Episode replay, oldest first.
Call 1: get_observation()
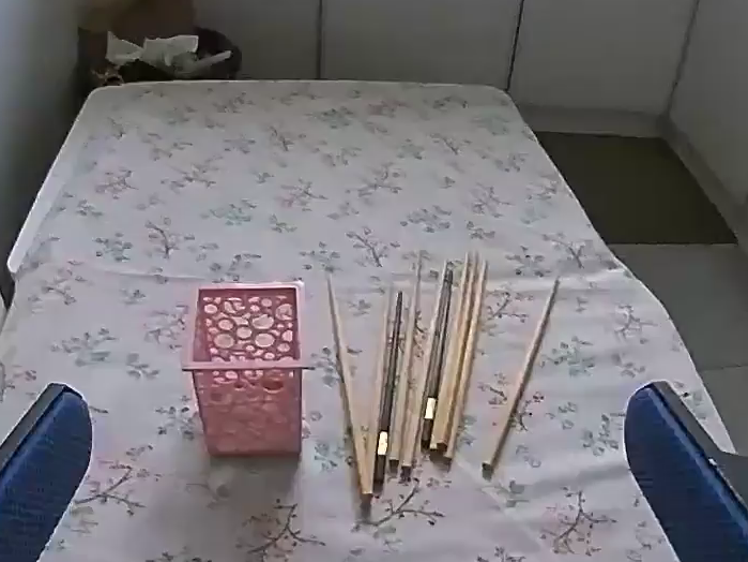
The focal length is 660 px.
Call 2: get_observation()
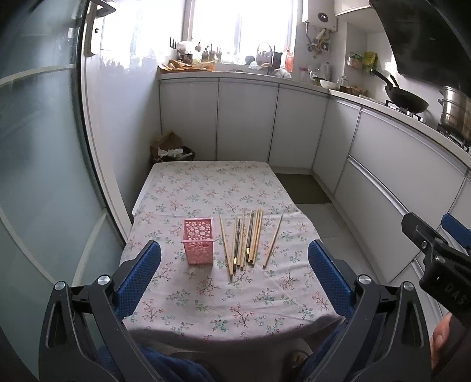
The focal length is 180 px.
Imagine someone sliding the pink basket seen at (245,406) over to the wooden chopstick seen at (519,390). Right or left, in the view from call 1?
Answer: right
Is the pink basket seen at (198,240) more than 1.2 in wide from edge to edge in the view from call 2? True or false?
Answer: true
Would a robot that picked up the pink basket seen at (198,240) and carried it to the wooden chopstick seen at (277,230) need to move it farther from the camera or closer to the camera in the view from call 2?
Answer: farther
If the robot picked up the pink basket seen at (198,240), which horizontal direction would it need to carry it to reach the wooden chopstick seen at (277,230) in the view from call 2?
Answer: right
